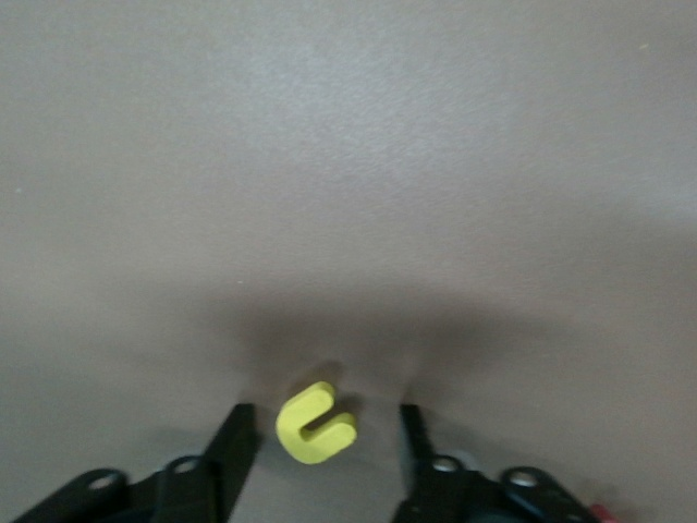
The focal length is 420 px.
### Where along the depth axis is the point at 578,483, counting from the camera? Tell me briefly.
Around 15.1 cm.

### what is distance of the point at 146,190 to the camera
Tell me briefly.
About 14.1 cm from the camera.

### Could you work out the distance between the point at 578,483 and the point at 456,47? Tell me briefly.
About 15.7 cm apart.

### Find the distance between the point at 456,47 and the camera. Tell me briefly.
Around 13.5 cm.

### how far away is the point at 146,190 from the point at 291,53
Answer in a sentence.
My estimate is 6.6 cm.

